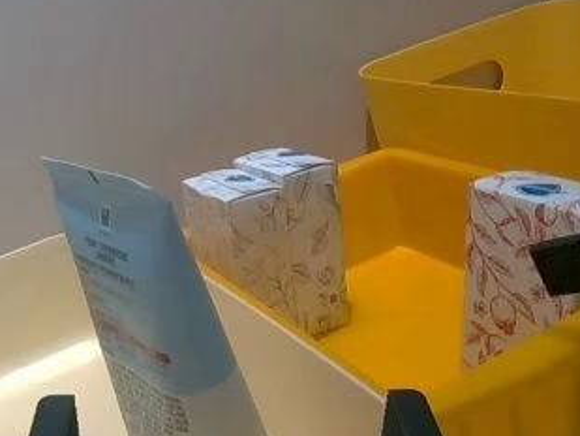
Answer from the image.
| depth to the spot at pixel x=293, y=418 (centimetres) | 31.2 |
| Euclidean distance the spot at pixel x=329, y=77 to the spot at pixel x=280, y=121 (centimetres) | 4.7 |
| the spot at pixel x=329, y=77 distance from lens (centimetres) | 53.8 |
| point-to-point distance the spot at pixel x=293, y=418–the spot at pixel x=421, y=358 (centimetres) | 10.9 |
| the spot at pixel x=560, y=354 depth (from camera) (centimetres) | 26.3 |
| d(the spot at pixel x=554, y=213, the spot at pixel x=188, y=404) (centimetres) | 15.9 |
